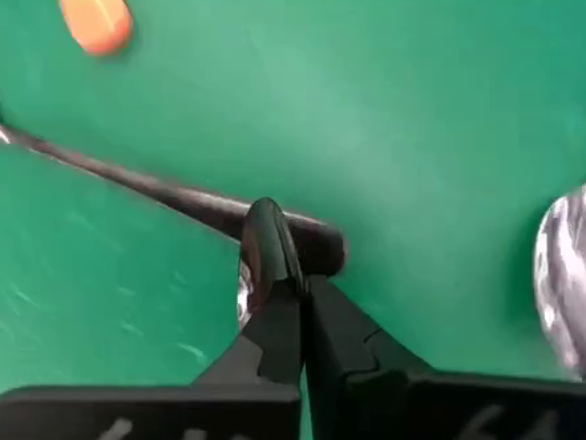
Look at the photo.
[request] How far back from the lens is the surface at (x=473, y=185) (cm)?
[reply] 12.5 centimeters from the camera.
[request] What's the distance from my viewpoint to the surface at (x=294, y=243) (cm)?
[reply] The depth is 12.7 centimeters.
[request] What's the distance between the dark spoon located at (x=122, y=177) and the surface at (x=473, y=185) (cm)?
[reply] That's roughly 10.2 centimeters.
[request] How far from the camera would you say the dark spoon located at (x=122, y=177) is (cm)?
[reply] I'd say 12.9 centimeters.
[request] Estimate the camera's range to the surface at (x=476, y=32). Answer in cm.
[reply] The camera is 12.5 centimeters from the surface at (x=476, y=32).
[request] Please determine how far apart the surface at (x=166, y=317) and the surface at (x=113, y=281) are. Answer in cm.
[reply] I'd say 2.0 centimeters.
